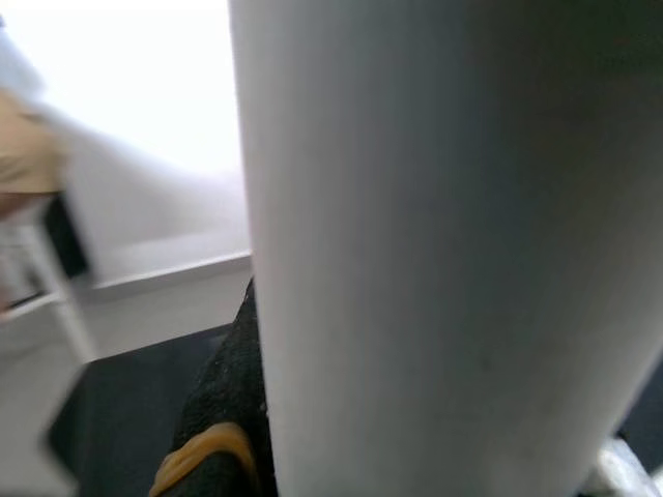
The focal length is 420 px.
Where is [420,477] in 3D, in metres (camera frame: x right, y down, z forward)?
(0.013, 0.034, 0.063)

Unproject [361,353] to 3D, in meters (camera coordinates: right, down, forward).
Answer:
(0.003, 0.014, 0.057)

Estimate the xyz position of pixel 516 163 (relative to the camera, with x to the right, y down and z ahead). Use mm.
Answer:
(19, -9, 44)

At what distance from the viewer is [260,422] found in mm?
67

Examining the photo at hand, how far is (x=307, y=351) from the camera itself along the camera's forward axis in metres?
0.062

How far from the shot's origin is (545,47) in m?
0.041

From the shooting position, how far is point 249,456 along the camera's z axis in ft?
0.204

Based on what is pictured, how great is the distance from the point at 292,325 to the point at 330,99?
32mm

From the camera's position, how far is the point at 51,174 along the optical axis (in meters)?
0.819

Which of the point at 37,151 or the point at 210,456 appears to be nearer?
the point at 210,456

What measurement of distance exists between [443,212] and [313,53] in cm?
2.3

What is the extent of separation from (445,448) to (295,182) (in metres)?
0.043

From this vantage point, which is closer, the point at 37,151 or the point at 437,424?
the point at 437,424

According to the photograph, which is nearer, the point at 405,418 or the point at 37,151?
the point at 405,418

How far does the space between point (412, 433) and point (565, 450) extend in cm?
2.5

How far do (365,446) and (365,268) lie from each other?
0.029 metres

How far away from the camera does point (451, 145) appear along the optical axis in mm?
44

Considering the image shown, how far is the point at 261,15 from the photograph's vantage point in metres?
0.047

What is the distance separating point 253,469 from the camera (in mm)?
62

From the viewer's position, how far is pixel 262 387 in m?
0.069
